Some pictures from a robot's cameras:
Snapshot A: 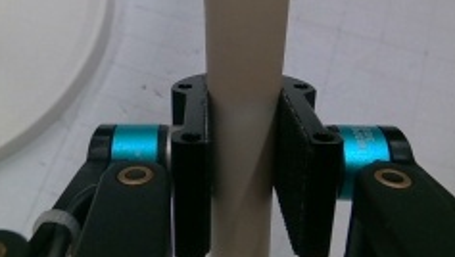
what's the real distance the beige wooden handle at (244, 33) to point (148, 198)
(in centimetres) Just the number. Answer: 3.7
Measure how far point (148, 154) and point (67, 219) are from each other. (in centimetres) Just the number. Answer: 2.0
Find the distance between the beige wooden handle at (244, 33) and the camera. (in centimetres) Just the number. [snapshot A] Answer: 8.1
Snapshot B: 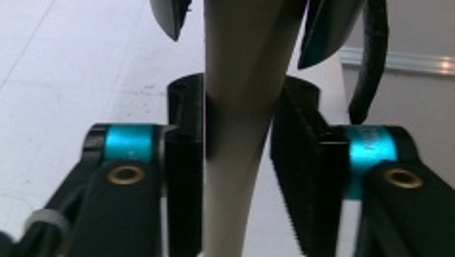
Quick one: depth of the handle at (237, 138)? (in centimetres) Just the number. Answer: 10.7
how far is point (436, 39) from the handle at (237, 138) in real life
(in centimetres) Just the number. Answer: 162.4
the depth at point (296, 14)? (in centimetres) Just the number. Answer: 8.2
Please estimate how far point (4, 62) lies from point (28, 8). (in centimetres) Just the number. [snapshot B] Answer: 10.5
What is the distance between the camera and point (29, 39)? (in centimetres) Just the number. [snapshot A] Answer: 23.0
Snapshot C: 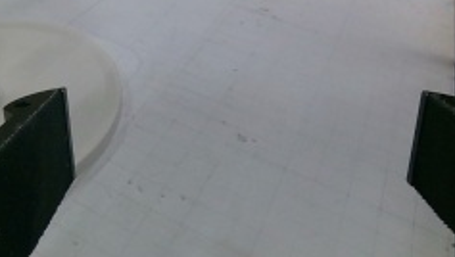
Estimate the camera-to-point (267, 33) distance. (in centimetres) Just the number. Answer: 44.5
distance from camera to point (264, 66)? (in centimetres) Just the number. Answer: 40.6
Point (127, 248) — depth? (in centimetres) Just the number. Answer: 26.3
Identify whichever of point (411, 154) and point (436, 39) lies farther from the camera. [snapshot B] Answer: point (436, 39)
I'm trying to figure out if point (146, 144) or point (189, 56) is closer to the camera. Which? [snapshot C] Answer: point (146, 144)
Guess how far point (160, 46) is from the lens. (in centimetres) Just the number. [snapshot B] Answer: 49.1
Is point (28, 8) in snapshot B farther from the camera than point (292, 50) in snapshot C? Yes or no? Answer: yes
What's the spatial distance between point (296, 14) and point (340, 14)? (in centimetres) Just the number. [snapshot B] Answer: 1.0
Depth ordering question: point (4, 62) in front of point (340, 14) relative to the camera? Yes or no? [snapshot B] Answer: no
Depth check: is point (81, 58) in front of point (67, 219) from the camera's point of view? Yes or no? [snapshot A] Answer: no
